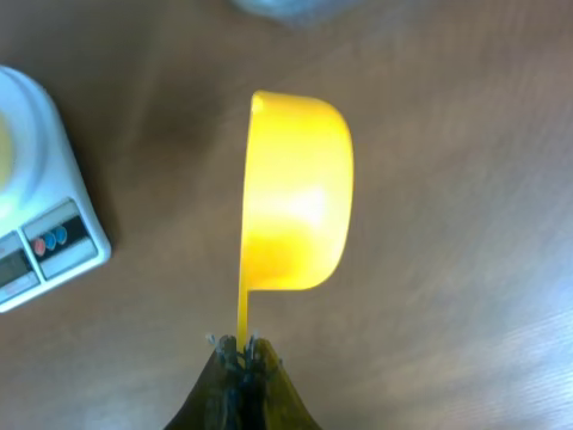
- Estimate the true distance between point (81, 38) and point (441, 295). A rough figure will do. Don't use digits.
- thirty-eight centimetres
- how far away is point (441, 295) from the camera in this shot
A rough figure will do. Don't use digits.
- twenty-eight centimetres
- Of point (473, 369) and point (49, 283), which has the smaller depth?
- point (473, 369)
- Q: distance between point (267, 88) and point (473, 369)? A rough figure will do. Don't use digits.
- twenty-five centimetres
